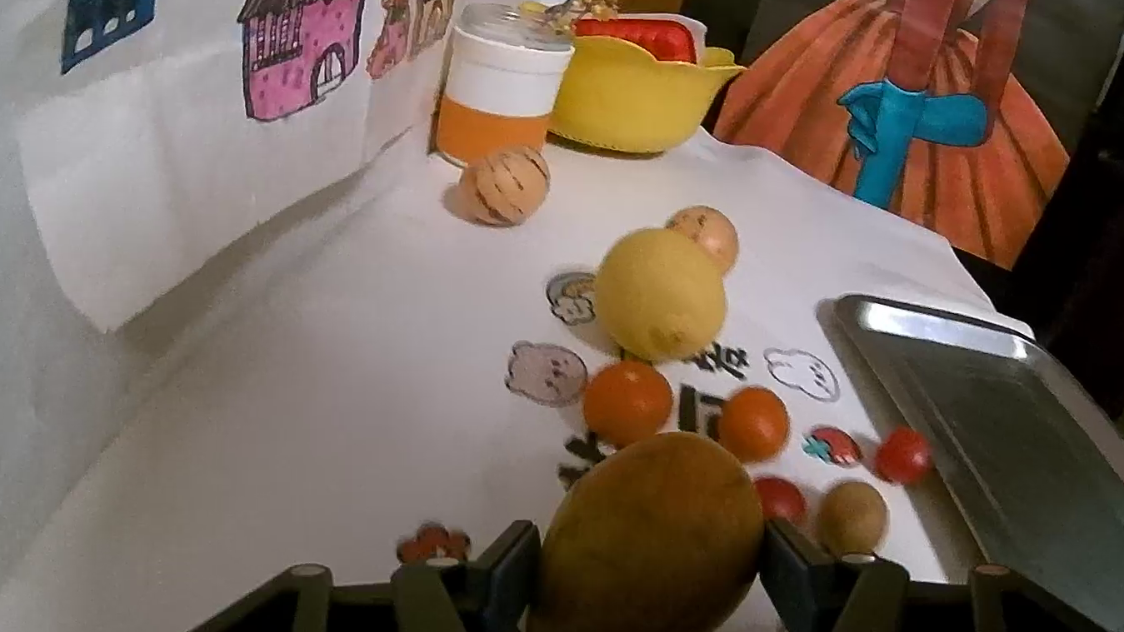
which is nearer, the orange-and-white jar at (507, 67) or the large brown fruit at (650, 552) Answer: large brown fruit
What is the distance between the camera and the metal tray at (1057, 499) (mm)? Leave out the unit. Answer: 279
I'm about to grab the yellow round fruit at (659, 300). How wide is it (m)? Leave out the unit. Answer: 0.054
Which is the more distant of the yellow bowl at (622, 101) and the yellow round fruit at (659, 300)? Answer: yellow bowl
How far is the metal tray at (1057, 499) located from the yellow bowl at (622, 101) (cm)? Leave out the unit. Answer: 40.0
